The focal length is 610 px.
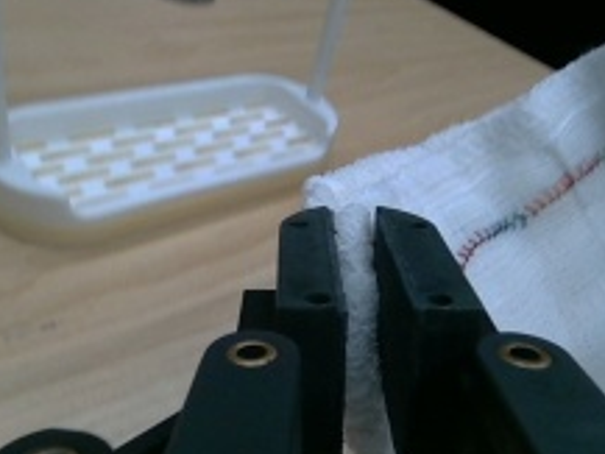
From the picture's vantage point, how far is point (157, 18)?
0.416m

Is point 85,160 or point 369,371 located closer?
point 369,371

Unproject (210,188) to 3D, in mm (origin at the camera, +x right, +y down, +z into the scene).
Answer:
(-39, -17, 255)

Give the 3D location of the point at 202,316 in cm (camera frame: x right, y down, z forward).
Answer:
(-3.6, 3.2, 21.8)

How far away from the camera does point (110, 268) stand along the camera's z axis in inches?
8.87

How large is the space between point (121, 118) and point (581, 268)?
0.692 feet

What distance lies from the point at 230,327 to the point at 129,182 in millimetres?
76

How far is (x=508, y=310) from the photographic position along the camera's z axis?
119 mm

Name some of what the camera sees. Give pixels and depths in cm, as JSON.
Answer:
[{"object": "fabric", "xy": [595, 254], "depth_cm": 13.5}]

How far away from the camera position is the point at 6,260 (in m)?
0.216

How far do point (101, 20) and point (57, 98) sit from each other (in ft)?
0.356

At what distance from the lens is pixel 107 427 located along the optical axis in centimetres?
17.7

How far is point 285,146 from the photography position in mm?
297

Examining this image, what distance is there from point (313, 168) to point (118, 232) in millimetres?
104

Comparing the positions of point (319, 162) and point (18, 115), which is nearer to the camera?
point (18, 115)

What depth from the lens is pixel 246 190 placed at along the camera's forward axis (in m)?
0.271

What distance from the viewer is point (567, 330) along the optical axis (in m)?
0.125
